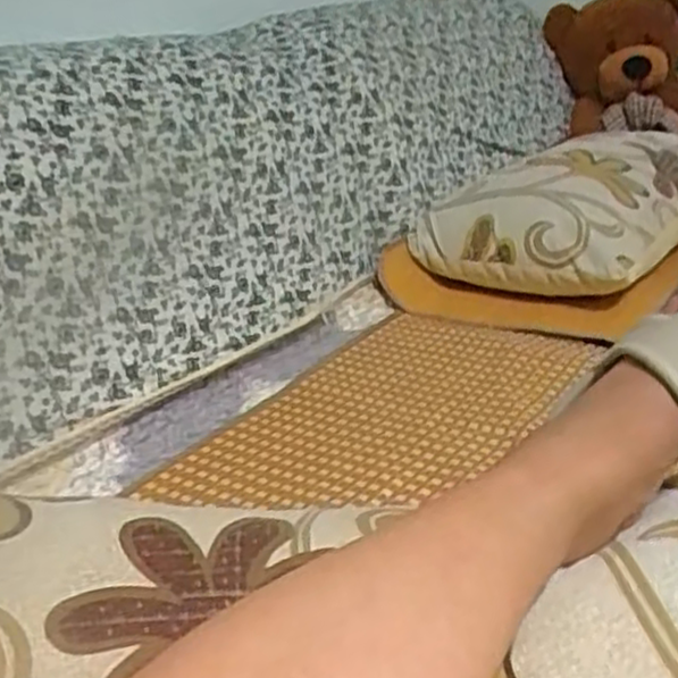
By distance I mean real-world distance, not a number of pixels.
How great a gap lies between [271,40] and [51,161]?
565 mm

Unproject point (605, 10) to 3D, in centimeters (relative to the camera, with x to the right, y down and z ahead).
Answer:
(58.4, -71.8, 184.9)

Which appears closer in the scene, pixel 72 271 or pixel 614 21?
pixel 72 271

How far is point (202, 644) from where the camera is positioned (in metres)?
0.416

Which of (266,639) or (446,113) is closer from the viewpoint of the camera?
(266,639)

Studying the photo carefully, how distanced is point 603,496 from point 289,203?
0.744m

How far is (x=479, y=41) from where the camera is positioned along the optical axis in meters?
1.680

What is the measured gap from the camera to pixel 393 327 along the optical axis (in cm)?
120.2

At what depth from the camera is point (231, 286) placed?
105.2cm

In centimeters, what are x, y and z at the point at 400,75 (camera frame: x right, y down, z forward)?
(10.1, -43.5, 140.5)

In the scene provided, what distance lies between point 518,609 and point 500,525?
0.046 metres

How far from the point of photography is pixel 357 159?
127.4 centimetres

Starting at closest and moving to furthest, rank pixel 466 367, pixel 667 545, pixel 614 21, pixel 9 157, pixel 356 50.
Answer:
pixel 667 545
pixel 9 157
pixel 466 367
pixel 356 50
pixel 614 21

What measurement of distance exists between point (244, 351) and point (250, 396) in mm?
59

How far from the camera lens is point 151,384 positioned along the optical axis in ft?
3.082

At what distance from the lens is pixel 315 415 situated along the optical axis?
967mm

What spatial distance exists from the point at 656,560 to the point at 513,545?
0.100 meters

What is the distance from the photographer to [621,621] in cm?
46.5

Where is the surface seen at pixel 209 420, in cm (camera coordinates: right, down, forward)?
(-14.7, 9.3, 97.8)

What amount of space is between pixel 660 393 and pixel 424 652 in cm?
22.5

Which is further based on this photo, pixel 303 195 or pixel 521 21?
pixel 521 21

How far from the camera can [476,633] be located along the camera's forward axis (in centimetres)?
44.5

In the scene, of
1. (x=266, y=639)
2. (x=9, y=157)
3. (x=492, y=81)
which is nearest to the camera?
(x=266, y=639)
